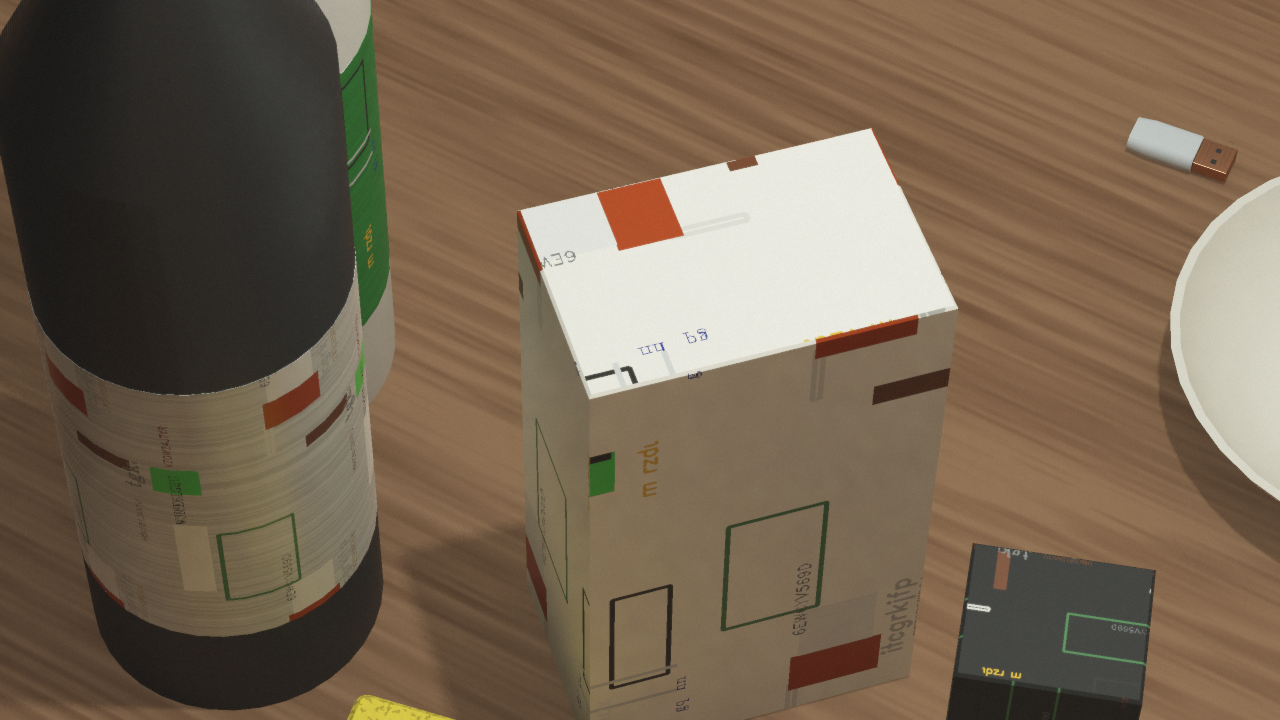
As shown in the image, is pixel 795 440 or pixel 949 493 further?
pixel 949 493

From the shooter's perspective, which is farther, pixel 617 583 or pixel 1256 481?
pixel 1256 481

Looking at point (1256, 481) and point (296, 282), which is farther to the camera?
point (1256, 481)

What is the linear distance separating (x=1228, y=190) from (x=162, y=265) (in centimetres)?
43.2

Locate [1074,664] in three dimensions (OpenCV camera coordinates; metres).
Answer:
(0.104, 0.073, 0.828)

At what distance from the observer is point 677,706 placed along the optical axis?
101.1cm

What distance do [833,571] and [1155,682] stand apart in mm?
122

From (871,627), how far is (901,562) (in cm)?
3.1

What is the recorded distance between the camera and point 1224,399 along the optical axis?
108.6cm

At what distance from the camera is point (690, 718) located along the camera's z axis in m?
1.019

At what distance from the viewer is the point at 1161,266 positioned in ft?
3.734

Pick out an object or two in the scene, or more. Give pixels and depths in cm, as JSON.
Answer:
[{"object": "box", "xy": [731, 432], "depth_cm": 91.1}]

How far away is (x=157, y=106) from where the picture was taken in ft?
2.743

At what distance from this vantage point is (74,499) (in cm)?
98.7

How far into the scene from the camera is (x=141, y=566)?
978 millimetres

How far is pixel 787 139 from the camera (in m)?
1.170

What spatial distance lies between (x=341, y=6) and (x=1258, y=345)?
0.331 m

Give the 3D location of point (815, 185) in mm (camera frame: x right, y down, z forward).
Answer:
(47, -46, 924)
